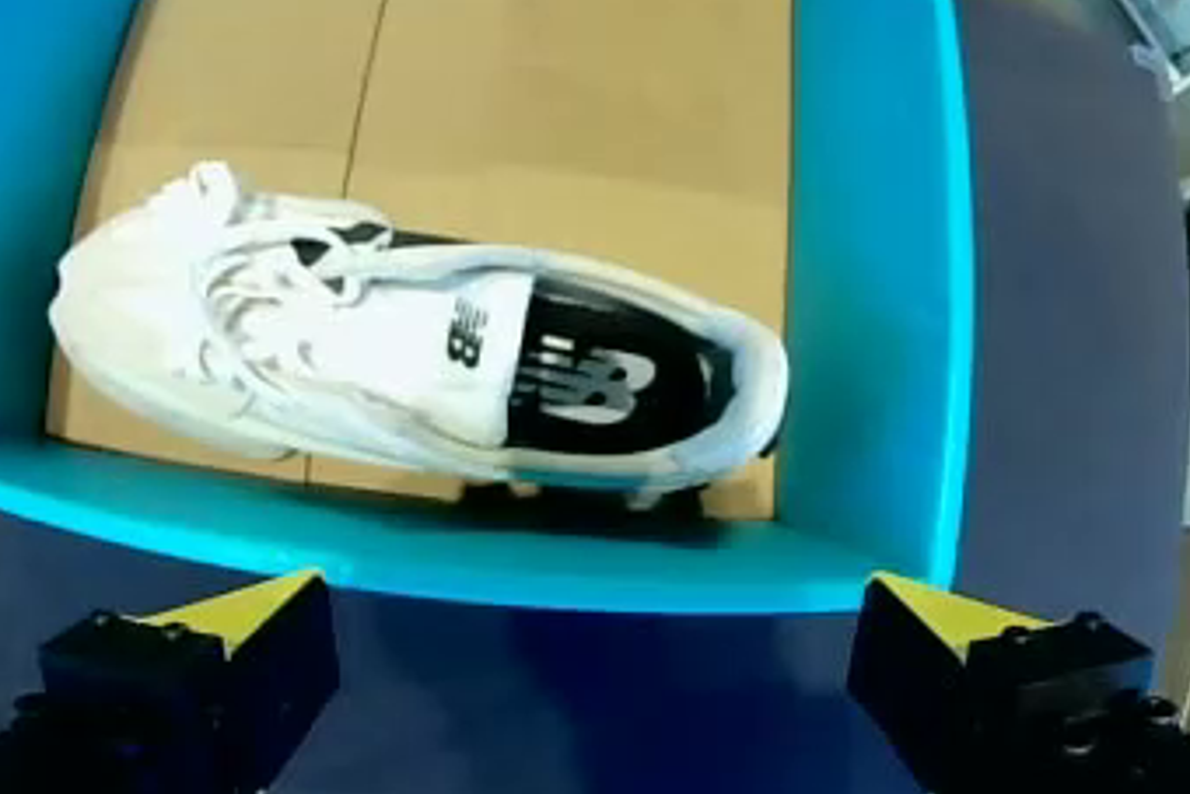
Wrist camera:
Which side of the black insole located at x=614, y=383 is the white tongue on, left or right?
left
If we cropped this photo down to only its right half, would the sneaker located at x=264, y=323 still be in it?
no
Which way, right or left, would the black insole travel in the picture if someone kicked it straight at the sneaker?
left
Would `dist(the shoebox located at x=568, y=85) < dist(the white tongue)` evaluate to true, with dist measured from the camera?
no
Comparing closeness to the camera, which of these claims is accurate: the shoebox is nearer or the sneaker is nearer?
the sneaker is nearer
